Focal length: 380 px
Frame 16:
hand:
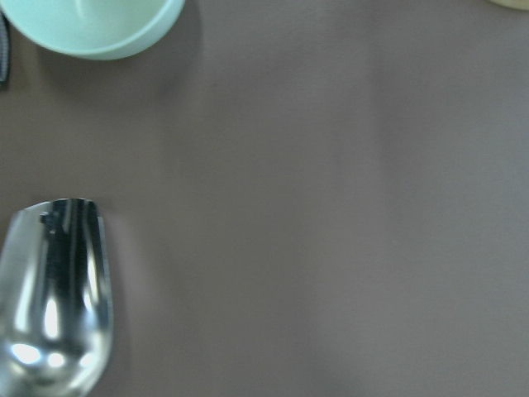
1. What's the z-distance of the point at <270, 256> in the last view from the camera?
11.5 in
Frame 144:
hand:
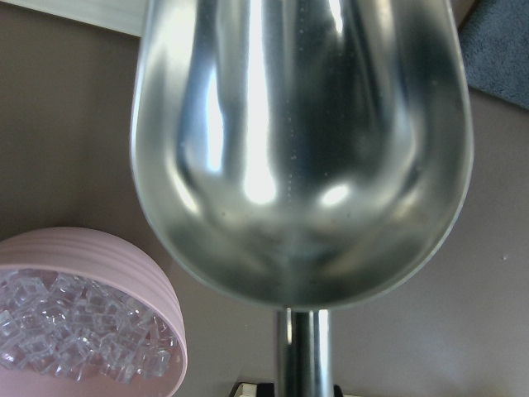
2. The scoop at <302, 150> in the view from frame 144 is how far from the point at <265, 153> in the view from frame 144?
0.6 in
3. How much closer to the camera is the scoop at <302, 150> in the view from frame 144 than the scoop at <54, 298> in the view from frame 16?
5.3 in
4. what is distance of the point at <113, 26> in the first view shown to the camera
11.8 in
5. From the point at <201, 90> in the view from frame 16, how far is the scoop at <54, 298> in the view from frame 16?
7.7 in
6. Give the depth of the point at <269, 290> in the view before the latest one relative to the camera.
11.5 in
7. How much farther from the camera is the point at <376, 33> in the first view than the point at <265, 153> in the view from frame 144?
4.9 in
